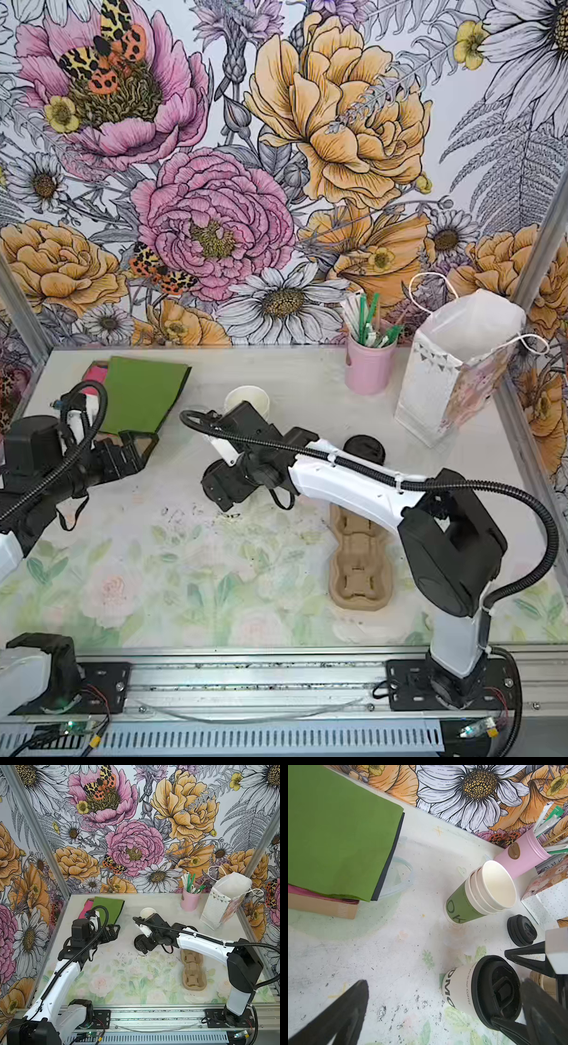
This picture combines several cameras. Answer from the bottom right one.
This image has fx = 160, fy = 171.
<question>Give the horizontal offset in the image from the fingertips to the takeout coffee at (459, 990).
[A] 0.02 meters to the right
[B] 0.02 meters to the left</question>
<answer>[A] 0.02 meters to the right</answer>
<question>After a 0.06 meters push forward along its pointing axis, is the end effector still shy of the takeout coffee at (459, 990)?
[A] Yes
[B] No</question>
<answer>[A] Yes</answer>
